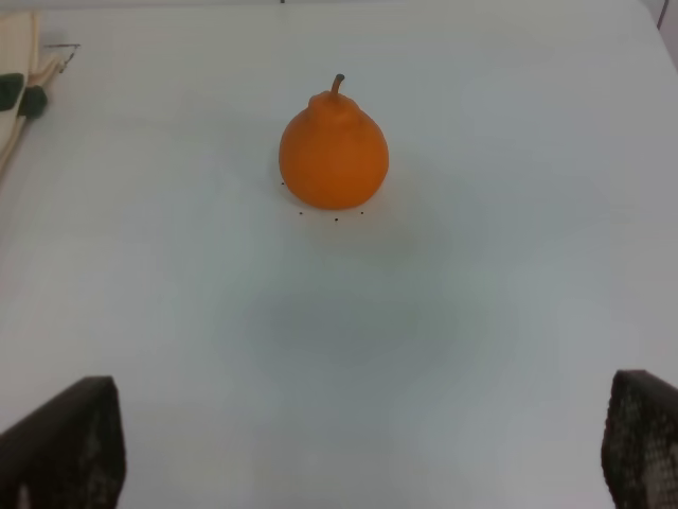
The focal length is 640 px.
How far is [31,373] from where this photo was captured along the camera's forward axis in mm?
421

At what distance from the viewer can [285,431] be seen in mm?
394

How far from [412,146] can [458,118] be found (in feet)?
0.190

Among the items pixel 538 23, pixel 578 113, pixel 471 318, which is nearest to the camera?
pixel 471 318

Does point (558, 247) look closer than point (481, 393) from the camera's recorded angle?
No

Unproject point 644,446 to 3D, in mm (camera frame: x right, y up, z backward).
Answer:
(49, -31, -105)

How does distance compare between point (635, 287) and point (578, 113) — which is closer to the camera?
point (635, 287)

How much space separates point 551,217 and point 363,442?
0.238m

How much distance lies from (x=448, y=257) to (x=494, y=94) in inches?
8.11

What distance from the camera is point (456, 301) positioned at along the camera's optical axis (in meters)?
0.455

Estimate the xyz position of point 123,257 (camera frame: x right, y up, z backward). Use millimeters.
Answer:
(-163, -1, -484)

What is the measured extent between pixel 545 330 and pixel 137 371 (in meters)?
0.272

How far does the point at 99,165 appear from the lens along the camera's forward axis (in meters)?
0.548

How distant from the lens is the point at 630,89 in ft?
2.000

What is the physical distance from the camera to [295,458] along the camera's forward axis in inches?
15.09

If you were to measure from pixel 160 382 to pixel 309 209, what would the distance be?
0.586 ft

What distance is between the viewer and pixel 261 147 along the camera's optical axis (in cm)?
56.3

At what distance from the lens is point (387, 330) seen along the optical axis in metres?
0.440

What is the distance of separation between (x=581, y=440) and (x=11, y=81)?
54.2 centimetres

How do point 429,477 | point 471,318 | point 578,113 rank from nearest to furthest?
point 429,477, point 471,318, point 578,113

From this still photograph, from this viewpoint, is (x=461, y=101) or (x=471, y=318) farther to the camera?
(x=461, y=101)

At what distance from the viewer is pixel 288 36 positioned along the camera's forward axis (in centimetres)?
67.3

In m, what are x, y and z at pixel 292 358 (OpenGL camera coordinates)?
(-0.032, -0.068, -0.427)
